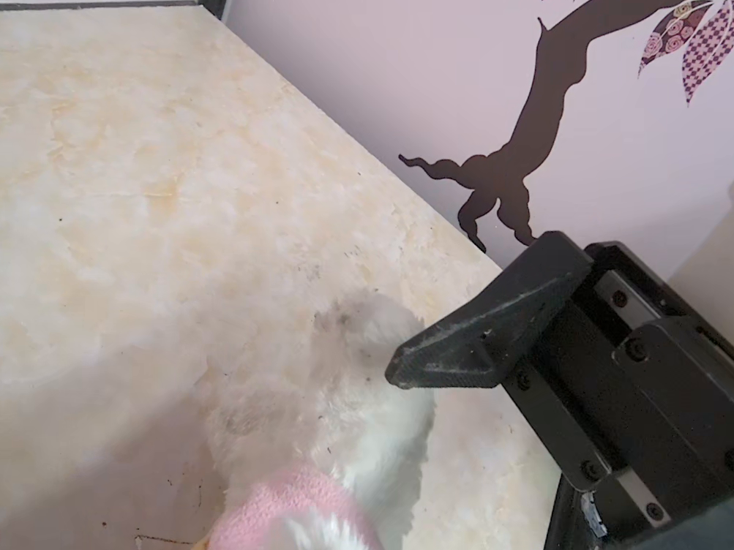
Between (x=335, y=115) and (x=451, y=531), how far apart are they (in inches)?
23.29

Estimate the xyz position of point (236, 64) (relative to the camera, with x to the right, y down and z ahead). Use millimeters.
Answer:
(-178, -261, 666)

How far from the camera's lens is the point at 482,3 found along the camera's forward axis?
2.099 ft

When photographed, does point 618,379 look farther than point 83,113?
No

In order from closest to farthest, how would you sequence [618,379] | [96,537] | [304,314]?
1. [618,379]
2. [96,537]
3. [304,314]

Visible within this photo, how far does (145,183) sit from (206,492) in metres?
0.273

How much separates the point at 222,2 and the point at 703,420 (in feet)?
2.733

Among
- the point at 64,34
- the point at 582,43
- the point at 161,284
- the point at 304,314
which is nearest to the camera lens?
the point at 161,284

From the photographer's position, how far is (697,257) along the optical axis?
175mm

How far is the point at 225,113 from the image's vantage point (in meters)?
0.578

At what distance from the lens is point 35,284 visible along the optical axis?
1.049 ft

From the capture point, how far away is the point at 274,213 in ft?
1.652

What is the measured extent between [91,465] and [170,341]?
0.101 metres

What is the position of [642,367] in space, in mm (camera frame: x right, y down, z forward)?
(89, 29, 168)

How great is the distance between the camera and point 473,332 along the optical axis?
0.532 feet

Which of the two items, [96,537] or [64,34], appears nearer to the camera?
[96,537]

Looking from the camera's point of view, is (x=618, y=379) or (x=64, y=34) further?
(x=64, y=34)

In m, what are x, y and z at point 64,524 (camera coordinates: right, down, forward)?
(-0.163, 0.125, 0.241)

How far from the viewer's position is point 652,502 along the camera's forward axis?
174 millimetres

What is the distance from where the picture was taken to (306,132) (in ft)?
2.107

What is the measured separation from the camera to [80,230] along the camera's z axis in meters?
0.368

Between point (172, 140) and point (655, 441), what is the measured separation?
0.473 m

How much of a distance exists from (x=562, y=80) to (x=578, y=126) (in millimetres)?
56
